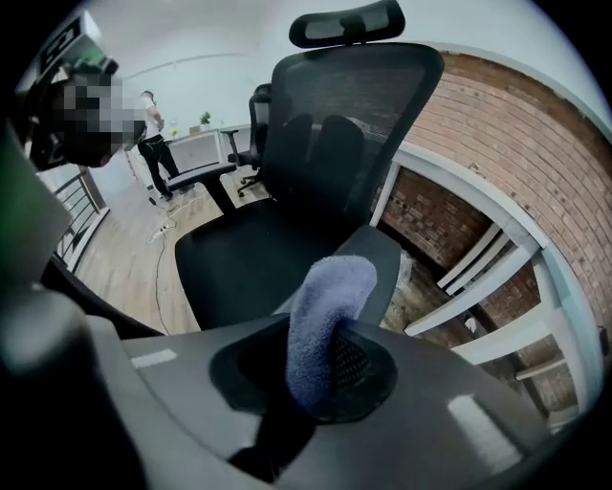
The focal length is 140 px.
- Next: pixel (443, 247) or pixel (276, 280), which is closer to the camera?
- Pixel (276, 280).
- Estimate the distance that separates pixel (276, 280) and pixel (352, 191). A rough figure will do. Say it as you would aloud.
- Twenty-nine centimetres.
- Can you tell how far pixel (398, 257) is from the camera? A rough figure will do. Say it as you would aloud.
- Eighteen centimetres.
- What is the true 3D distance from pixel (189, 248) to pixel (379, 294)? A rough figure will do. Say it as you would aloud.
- Fifty-two centimetres.
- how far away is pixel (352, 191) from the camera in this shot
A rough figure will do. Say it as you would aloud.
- Thirty-four centimetres.
